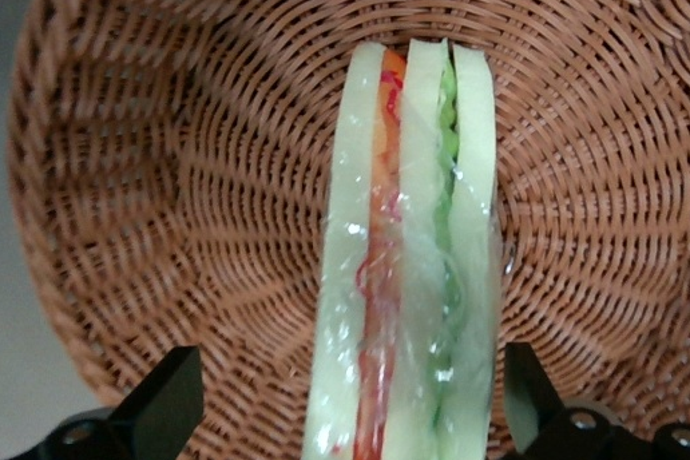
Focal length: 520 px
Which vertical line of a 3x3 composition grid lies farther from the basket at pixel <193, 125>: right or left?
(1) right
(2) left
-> (1)
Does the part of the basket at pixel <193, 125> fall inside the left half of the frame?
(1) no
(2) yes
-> (2)
